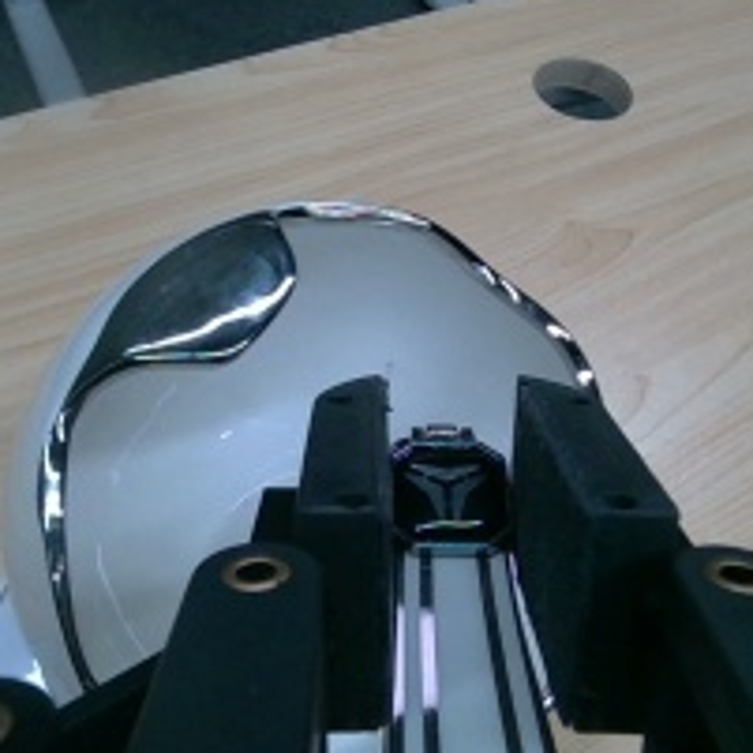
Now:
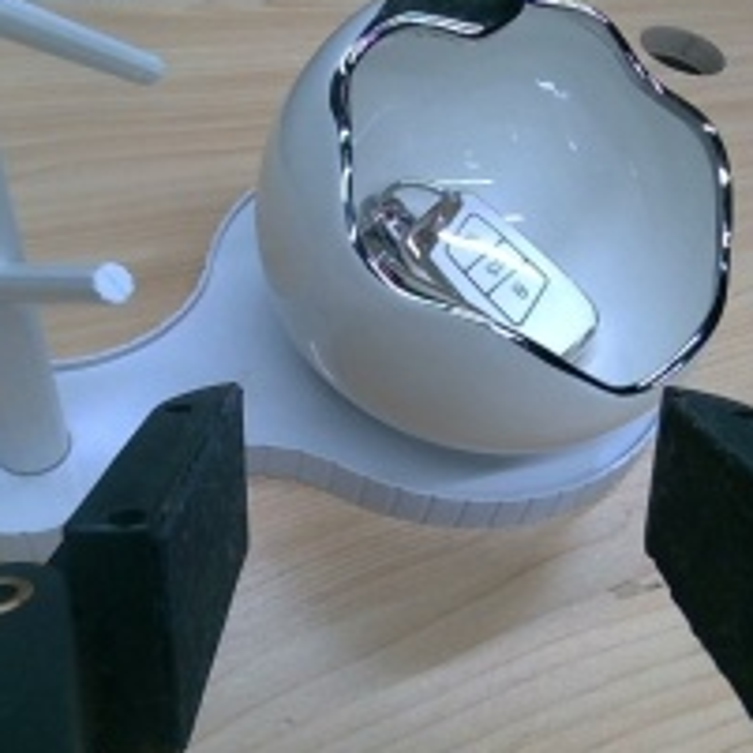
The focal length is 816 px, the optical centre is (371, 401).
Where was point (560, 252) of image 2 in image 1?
hidden
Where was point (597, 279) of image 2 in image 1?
hidden
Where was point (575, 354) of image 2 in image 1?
hidden
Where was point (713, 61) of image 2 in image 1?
[621, 92]
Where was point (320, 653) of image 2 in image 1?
out of view
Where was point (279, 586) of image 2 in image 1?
out of view
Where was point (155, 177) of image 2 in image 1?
out of view
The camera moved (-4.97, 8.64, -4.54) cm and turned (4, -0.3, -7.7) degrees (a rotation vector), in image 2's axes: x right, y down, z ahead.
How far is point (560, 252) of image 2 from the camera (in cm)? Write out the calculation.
In image 1: hidden, so can't triangulate
Estimated depth ≈ 27.2 cm
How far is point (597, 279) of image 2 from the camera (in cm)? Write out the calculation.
In image 1: hidden, so can't triangulate
Estimated depth ≈ 26.8 cm
